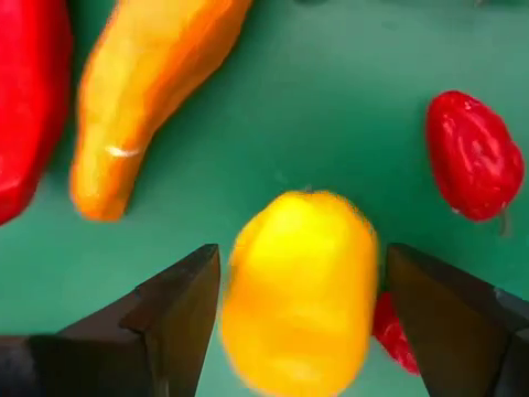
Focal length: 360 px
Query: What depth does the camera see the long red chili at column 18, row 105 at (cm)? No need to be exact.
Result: 13
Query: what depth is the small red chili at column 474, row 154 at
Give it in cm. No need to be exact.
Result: 10
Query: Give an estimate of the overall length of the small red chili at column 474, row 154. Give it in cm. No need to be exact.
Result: 4
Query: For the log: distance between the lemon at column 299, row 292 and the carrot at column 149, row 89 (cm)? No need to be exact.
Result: 8
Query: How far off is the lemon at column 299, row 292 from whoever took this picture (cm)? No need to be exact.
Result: 9
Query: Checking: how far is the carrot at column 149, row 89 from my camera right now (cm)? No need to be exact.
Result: 11
